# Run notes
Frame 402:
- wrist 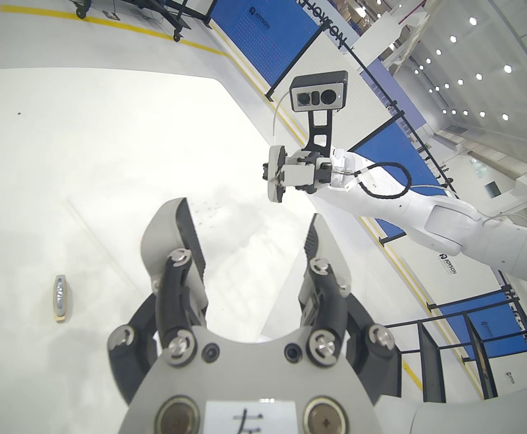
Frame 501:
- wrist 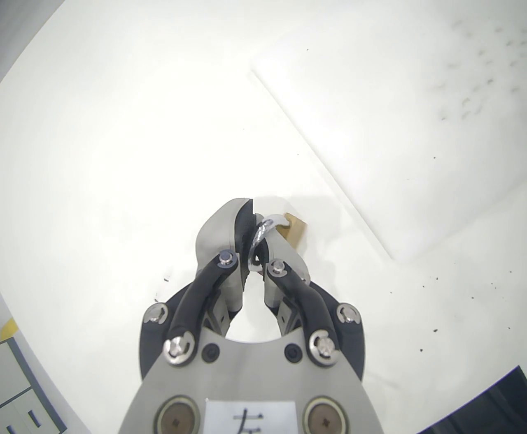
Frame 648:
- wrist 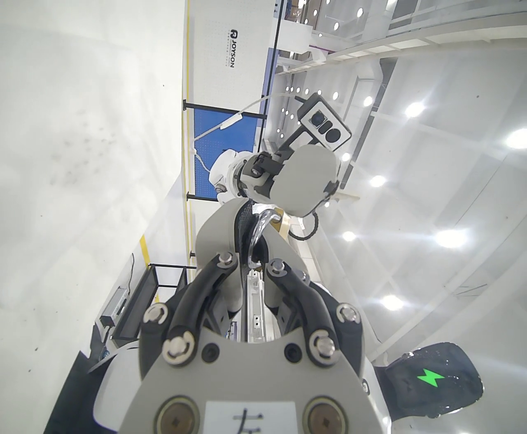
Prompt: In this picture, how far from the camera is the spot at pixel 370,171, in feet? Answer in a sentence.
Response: In camera coordinates, the spot at pixel 370,171 has a depth of 27.5 feet.

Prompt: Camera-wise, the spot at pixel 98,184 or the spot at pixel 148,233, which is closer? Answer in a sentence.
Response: Comparing how far the spot at pixel 98,184 and the spot at pixel 148,233 are from the camera, the nearer is the spot at pixel 98,184.

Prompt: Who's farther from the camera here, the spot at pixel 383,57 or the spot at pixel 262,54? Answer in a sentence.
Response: Seen from the camera, of the spot at pixel 383,57 and the spot at pixel 262,54 the further one is the spot at pixel 383,57.

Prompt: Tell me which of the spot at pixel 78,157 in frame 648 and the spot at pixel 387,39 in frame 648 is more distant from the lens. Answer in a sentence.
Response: Between the spot at pixel 387,39 in frame 648 and the spot at pixel 78,157 in frame 648, the one that lies farther from the camera is the spot at pixel 387,39 in frame 648.

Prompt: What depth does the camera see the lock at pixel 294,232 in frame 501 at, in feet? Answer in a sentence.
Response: The picture puts the lock at pixel 294,232 in frame 501 at a depth of 0.5 feet.

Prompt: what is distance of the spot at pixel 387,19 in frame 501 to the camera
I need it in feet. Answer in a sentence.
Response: Seen from the camera, the spot at pixel 387,19 in frame 501 lies at a depth of 0.5 feet.

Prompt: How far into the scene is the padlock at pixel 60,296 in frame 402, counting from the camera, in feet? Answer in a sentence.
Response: The camera sees the padlock at pixel 60,296 in frame 402 at a depth of 0.5 feet.

